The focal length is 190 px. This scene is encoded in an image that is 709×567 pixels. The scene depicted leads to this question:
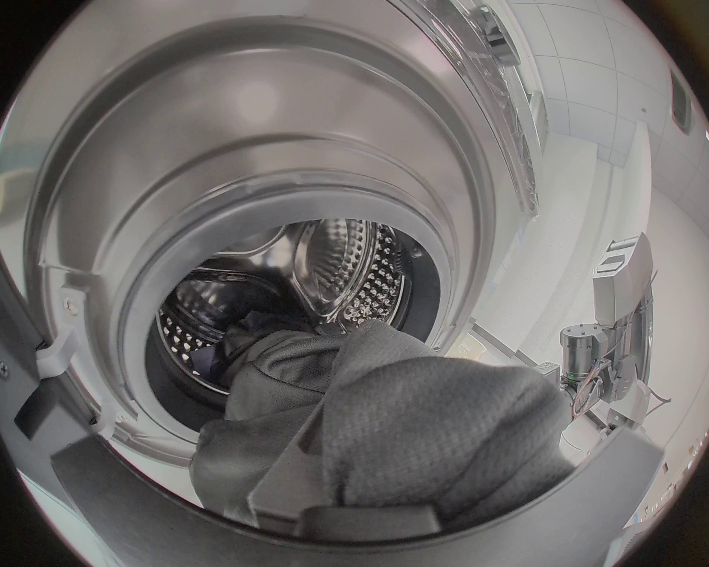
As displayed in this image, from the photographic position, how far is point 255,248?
32.4cm

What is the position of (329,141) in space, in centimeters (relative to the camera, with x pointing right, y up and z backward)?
(-1.1, 6.1, -7.1)

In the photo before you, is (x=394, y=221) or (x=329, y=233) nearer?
(x=394, y=221)

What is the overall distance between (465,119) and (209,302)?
1.576ft

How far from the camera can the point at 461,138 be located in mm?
96

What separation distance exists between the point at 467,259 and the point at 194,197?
219 mm

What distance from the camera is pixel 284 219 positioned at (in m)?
0.075

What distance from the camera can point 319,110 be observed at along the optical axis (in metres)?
0.061

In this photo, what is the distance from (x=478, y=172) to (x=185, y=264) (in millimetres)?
191

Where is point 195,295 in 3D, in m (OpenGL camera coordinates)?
(-0.327, -0.028, -0.325)

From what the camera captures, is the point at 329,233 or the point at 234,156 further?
the point at 329,233

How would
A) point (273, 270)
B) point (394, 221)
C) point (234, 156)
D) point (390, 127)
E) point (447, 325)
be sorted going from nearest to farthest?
point (234, 156) < point (390, 127) < point (394, 221) < point (447, 325) < point (273, 270)

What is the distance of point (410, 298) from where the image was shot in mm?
254

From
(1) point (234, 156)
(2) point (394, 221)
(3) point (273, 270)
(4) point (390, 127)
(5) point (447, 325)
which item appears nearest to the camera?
(1) point (234, 156)

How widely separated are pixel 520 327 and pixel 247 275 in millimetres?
2525

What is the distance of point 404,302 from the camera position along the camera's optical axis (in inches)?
10.66

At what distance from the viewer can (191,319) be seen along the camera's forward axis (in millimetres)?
328

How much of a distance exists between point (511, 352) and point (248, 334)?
2550 mm

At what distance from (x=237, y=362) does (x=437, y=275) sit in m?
0.292

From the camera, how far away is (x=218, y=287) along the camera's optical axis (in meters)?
0.340

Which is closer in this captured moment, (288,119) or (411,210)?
(288,119)

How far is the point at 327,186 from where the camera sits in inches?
3.06

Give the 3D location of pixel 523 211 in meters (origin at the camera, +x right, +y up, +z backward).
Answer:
(0.231, 0.097, -0.199)
